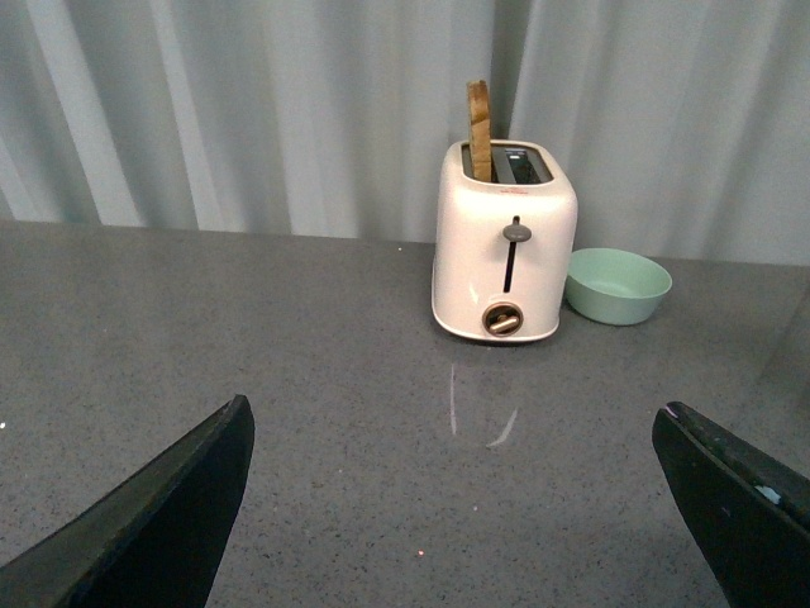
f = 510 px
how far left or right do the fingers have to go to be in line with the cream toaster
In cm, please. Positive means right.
7.7
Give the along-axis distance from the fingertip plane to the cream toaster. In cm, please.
33.3
